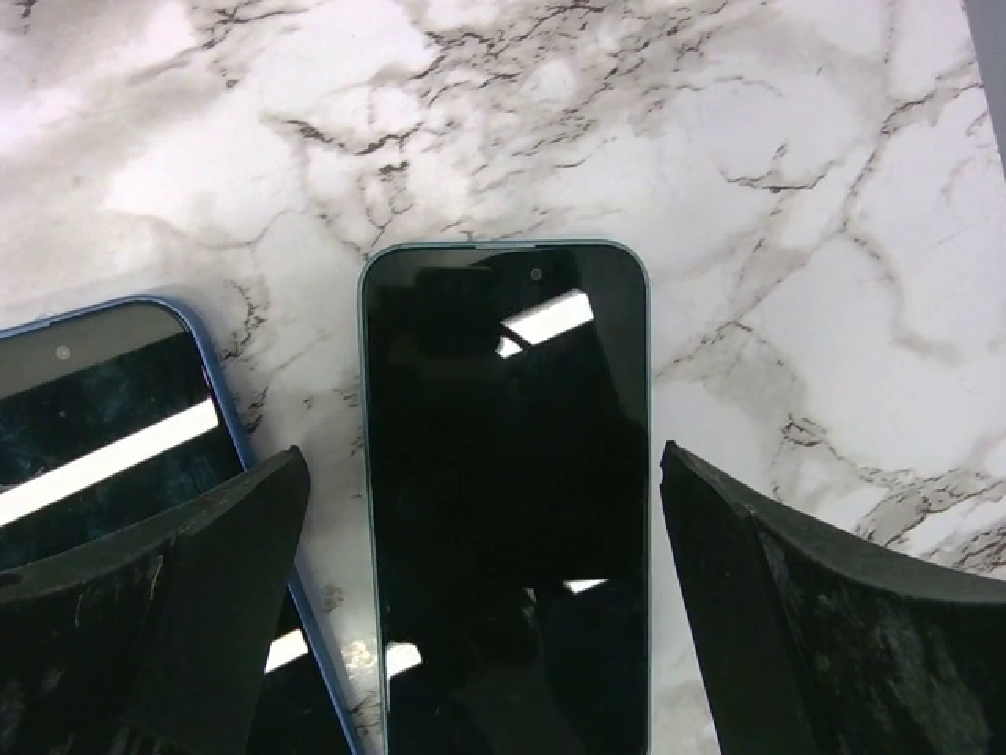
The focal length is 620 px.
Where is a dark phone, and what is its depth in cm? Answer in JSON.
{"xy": [503, 474], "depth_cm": 15.7}
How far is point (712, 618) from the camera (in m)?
0.109
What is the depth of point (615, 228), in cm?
16.1
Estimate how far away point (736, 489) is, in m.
0.110
